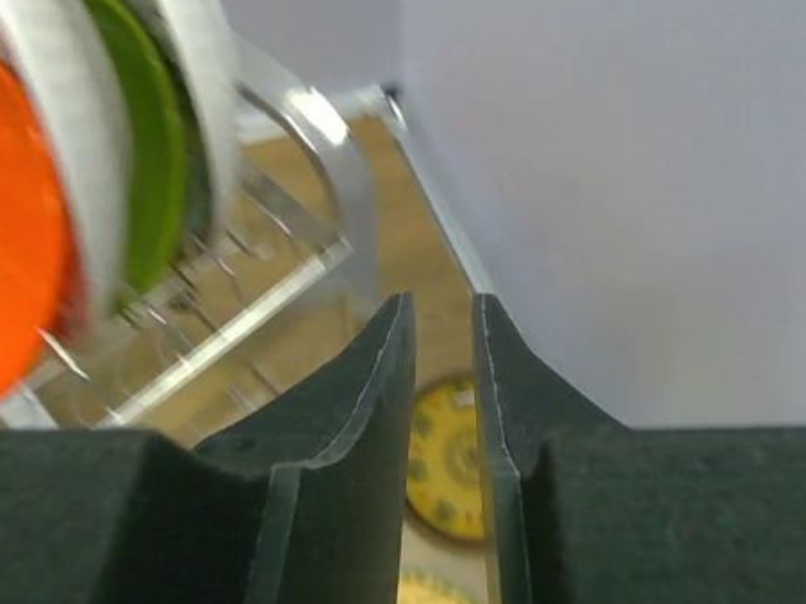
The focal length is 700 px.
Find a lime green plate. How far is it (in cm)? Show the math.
Location: (148, 159)
Endpoints: (125, 5), (169, 267)
Span in pixels = sqrt((169 - 125)**2 + (267 - 5)**2) = 266 px
Real span ~ 9.4 cm
Depth = focal length * real span / span in pixels = 700 * 9.4 / 266 = 24.7 cm
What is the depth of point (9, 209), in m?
0.269
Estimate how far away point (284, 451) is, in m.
0.070
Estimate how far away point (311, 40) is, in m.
0.799
